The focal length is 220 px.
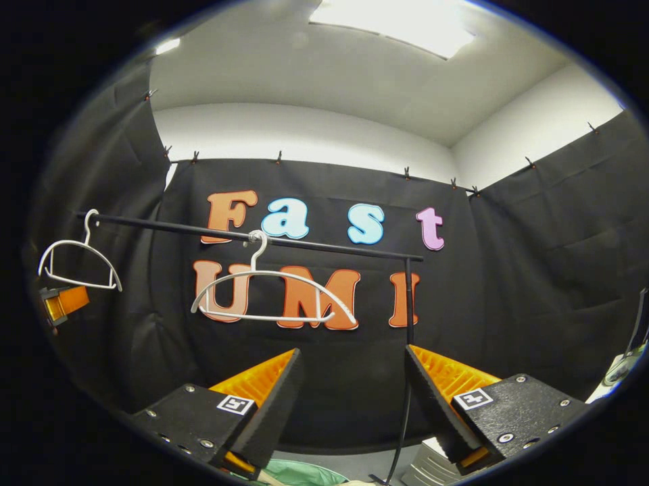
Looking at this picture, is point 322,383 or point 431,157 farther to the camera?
point 431,157

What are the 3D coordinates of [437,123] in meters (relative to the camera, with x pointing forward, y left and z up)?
(1.797, -1.186, 1.522)

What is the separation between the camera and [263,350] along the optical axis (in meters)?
0.911

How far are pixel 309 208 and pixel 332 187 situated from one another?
7.70 inches

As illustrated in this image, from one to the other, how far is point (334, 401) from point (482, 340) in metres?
0.954

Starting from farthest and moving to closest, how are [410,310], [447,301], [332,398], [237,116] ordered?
[237,116]
[447,301]
[332,398]
[410,310]

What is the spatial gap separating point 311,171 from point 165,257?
947 mm

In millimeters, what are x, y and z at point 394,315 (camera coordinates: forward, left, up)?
(980, -342, -412)

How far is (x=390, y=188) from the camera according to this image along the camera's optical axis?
117.3cm

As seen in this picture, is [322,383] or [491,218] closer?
[322,383]

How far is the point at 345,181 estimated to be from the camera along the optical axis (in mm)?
1152

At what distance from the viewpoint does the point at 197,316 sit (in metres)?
0.890

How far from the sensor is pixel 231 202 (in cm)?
104.6

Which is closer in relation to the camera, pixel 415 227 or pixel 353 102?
pixel 415 227

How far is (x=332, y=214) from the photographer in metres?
1.086

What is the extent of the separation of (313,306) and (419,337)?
0.581 m

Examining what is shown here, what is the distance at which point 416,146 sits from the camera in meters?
1.919

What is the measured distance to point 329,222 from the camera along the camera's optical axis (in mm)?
1071

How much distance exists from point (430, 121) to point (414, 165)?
2.403ft

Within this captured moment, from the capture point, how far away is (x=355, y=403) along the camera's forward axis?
0.807m

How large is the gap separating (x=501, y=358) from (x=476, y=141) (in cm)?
228.0

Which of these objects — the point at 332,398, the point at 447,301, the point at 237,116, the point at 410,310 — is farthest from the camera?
the point at 237,116

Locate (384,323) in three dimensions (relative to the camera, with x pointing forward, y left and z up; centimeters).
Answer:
(96.5, -28.7, -45.2)
